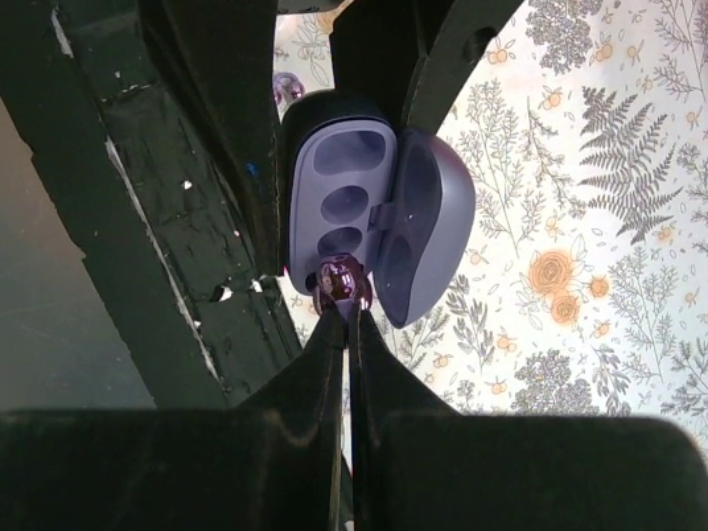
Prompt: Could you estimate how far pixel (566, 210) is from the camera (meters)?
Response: It's 0.462 meters away.

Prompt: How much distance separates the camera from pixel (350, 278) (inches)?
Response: Estimated at 5.6 inches.

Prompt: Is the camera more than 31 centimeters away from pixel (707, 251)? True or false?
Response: true

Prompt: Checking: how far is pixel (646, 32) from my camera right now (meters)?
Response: About 0.432 meters from the camera.

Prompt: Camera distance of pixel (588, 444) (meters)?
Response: 0.033 meters, roughly.

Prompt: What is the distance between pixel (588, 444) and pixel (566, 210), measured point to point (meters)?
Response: Close to 0.468 meters.

